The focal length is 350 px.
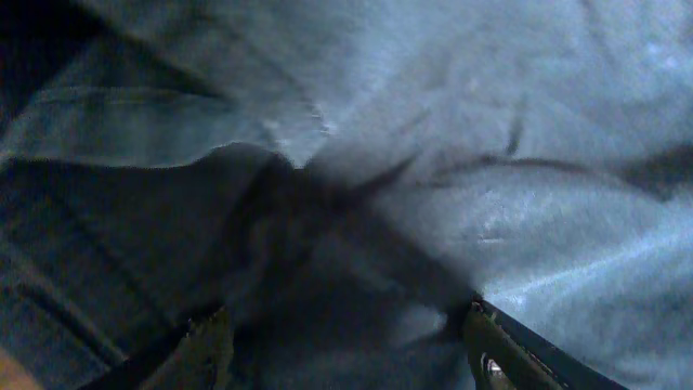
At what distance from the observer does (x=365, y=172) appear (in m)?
0.106

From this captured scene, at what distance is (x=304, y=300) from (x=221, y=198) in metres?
0.038

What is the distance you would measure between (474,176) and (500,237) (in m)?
0.021

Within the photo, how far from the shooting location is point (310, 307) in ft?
0.334

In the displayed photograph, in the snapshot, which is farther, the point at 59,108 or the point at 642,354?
the point at 642,354

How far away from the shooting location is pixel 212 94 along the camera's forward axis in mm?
101

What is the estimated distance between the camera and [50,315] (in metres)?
0.086

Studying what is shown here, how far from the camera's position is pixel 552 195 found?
112 mm

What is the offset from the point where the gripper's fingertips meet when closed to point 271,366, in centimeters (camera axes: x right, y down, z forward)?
(-2.1, 1.4, 0.3)

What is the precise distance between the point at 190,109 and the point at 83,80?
0.094 ft

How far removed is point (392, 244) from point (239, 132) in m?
0.056

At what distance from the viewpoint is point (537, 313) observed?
112mm

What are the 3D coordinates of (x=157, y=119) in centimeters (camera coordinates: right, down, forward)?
(-5.4, -2.1, 9.9)

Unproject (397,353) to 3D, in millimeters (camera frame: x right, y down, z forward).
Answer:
(14, 46, 103)

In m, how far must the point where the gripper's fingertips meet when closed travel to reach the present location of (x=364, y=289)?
0.012

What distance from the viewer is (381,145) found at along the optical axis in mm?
106

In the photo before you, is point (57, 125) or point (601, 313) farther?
point (601, 313)

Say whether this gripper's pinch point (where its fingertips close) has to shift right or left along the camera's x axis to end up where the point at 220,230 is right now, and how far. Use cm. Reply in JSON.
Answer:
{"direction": "left", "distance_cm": 3.6}

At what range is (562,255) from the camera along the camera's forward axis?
0.366 ft

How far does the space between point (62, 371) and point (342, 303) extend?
7.1cm

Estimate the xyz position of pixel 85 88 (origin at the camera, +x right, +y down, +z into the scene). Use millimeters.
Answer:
(-73, -29, 96)

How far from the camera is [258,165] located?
10.3 cm

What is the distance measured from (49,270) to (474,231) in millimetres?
117

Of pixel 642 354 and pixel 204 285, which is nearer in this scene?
pixel 204 285

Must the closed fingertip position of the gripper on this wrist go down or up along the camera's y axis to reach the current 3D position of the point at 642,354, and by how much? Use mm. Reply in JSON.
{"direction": "down", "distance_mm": 21}
